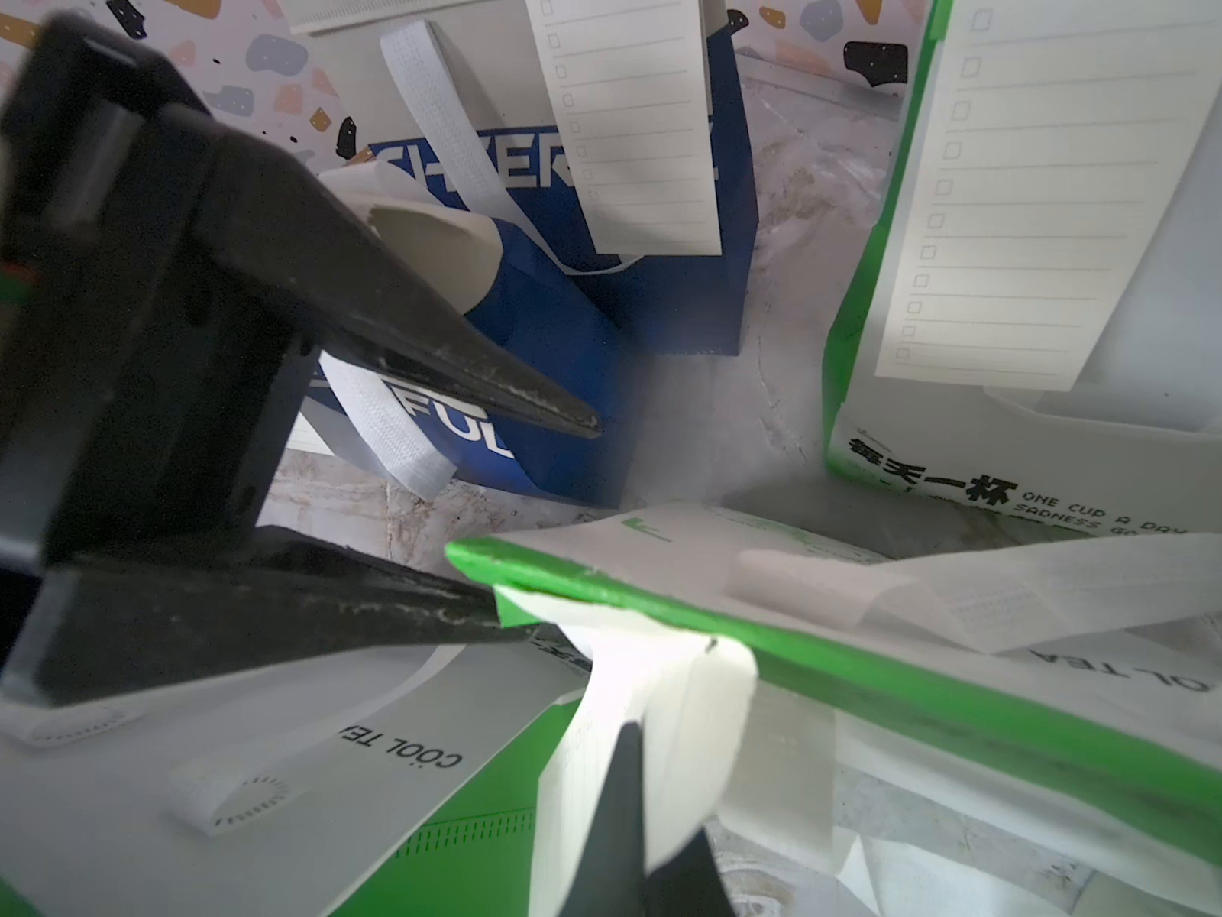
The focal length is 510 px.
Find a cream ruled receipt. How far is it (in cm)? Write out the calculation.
Pixel: (1071, 90)
Edges: (915, 139), (1160, 218)
Span in the image = √((1160 − 915)² + (218 − 139)²) = 257 px
True span ≈ 7.5 cm
Distance from the camera = focal length × true span ÷ span in the image = 510 × 7.5 ÷ 257 = 14.9 cm
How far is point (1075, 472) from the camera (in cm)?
23.4
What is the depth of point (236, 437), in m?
0.116
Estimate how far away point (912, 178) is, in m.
0.168
